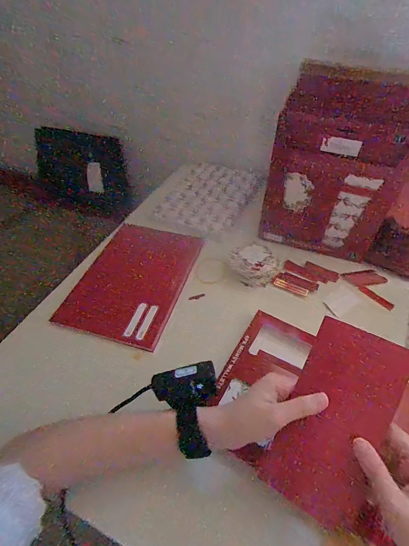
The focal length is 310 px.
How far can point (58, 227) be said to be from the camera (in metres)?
0.25

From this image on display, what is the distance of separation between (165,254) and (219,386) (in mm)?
237

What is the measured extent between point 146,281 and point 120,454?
0.794 ft

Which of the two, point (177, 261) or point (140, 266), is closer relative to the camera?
point (140, 266)

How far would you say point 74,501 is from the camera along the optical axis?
1.034ft

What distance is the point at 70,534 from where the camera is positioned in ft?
1.01

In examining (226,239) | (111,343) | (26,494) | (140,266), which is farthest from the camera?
(226,239)

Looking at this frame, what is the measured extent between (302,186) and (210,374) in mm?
356

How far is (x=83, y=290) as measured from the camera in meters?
0.39

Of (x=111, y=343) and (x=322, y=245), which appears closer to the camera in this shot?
(x=111, y=343)

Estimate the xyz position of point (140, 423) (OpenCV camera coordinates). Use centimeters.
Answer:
(-7.2, 17.0, 34.9)

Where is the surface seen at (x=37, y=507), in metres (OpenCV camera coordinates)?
(-0.161, 0.227, 0.299)

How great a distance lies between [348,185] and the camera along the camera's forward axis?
0.51 meters

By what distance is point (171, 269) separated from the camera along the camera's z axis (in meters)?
0.54

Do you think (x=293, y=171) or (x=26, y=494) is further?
(x=293, y=171)

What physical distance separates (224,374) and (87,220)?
262mm

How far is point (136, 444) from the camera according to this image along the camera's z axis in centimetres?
34.5

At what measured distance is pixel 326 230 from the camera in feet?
1.86

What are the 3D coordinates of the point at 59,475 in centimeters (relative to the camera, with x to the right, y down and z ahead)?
(-14.6, 20.4, 31.1)

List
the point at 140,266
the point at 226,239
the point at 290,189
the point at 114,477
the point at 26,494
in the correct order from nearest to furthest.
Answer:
the point at 26,494
the point at 114,477
the point at 140,266
the point at 290,189
the point at 226,239

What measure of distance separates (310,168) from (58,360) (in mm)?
470

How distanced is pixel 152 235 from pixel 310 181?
0.927 feet

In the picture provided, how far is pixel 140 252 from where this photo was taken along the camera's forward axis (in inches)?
19.28
